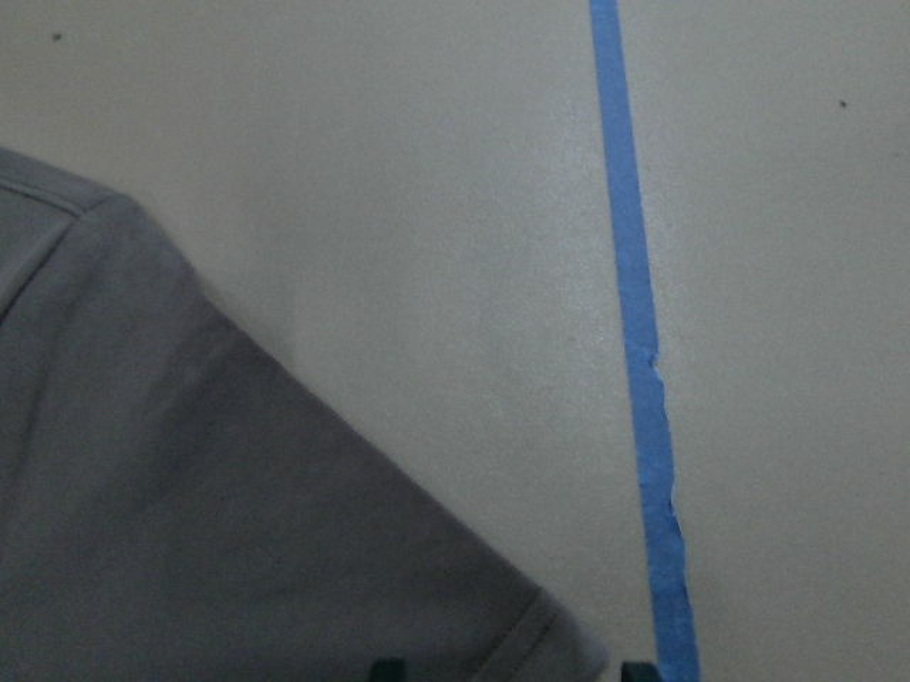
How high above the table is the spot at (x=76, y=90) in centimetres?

0.0

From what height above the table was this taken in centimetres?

18.6

